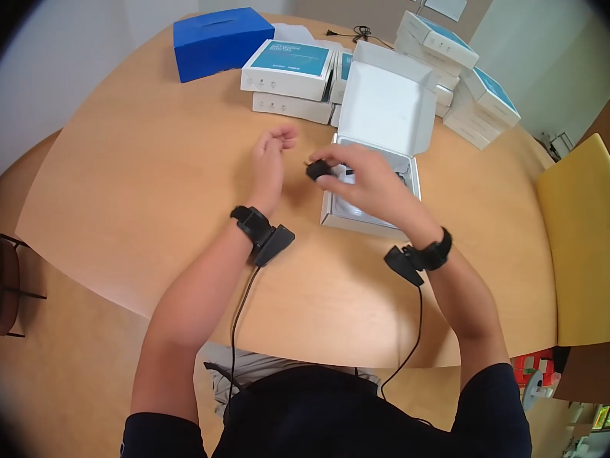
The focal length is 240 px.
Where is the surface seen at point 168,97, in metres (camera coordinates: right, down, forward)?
(-0.375, -0.361, 0.488)

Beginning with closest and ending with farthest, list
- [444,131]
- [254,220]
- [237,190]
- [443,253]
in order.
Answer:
[443,253] < [254,220] < [237,190] < [444,131]

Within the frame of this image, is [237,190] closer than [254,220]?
No

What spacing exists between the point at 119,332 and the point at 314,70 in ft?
2.950

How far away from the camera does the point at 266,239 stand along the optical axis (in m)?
0.342

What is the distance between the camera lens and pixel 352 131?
420 mm

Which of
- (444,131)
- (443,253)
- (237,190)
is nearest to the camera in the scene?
(443,253)

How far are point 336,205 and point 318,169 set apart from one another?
0.220 feet

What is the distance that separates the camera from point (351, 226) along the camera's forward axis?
1.330ft

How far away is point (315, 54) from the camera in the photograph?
422mm

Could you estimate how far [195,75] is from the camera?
0.467 m

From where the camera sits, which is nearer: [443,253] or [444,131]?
[443,253]

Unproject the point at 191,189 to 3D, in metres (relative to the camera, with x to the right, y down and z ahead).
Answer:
(-0.212, -0.074, 0.398)

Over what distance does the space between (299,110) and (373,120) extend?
6.26 inches

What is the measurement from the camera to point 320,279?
1.220ft

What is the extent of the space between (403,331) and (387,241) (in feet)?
0.547

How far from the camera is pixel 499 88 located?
16.99 inches

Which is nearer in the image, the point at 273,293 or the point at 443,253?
the point at 443,253

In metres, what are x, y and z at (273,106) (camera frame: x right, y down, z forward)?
(-0.071, -0.265, 0.458)

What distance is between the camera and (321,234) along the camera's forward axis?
397 millimetres

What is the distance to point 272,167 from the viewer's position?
0.338 m

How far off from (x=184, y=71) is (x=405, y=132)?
55.9cm

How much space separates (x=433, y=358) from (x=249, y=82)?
2.141ft
